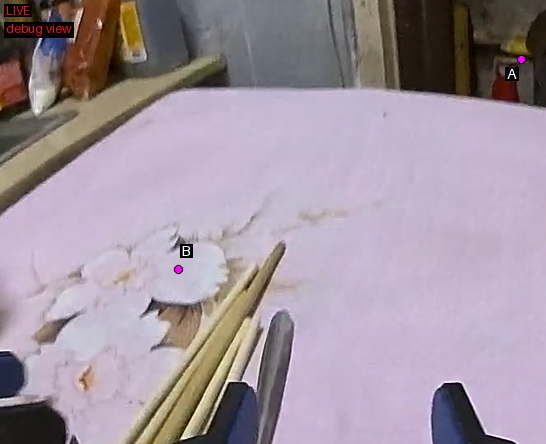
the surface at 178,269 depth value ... 27 centimetres
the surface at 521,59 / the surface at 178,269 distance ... 163 centimetres
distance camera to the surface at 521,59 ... 152 centimetres
